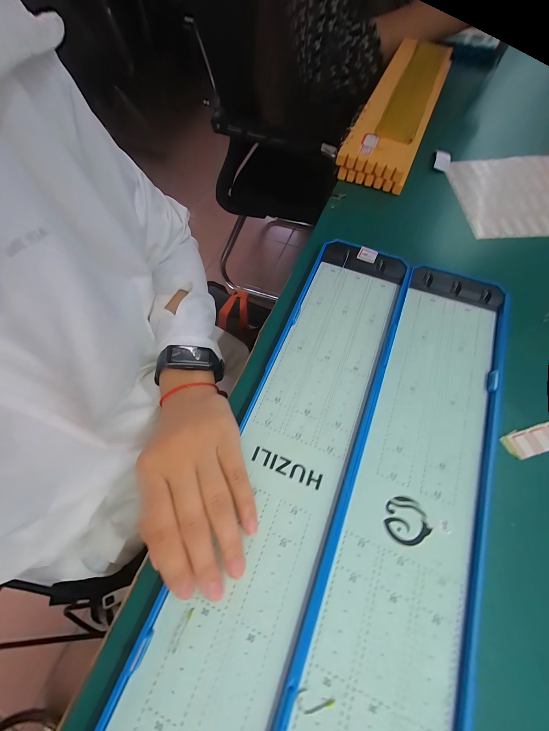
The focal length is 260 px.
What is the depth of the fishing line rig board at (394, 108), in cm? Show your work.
Opposite edges: (422, 43), (365, 186)
Physical span ~ 20.5 cm
Span in pixels = sqrt((422 - 365)**2 + (186 - 43)**2) = 154 px
Distance = focal length * physical span / span in pixels = 260 * 20.5 / 154 = 34.6 cm
